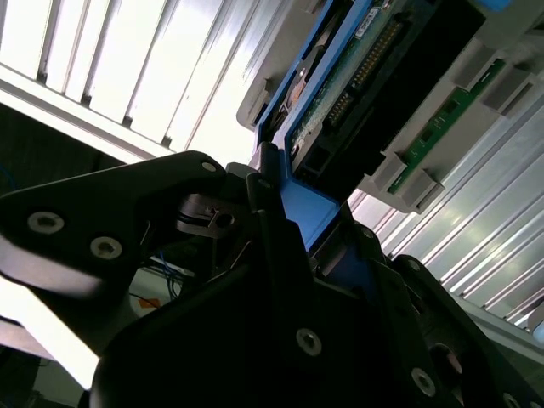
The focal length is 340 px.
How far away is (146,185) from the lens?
0.090 m

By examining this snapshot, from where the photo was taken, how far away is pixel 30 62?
11.43 inches

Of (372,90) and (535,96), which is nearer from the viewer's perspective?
(372,90)

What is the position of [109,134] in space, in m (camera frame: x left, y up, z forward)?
(0.158, 0.066, 0.326)

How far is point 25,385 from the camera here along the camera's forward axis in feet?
5.749

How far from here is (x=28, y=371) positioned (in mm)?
1804

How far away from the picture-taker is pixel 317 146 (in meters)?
0.123

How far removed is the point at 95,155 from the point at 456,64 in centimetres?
123.7

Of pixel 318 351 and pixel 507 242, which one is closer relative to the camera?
pixel 318 351

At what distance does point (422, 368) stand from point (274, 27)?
27.2 cm

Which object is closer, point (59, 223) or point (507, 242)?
point (59, 223)

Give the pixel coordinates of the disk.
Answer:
(340, 76)

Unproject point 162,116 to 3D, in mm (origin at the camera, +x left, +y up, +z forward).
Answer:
(101, 80, 314)

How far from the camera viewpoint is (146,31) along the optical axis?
0.277m

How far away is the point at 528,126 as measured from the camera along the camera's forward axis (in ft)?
1.020

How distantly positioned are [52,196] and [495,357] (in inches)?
4.65

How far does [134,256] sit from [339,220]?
8.3cm

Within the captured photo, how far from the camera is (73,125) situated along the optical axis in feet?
1.038
